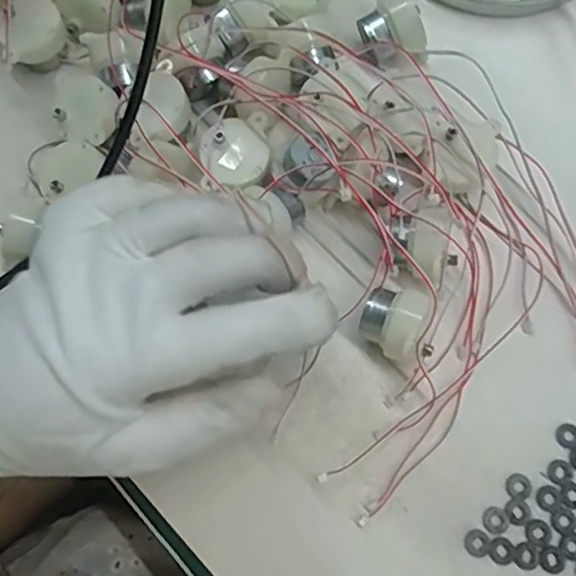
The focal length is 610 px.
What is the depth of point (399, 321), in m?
0.254
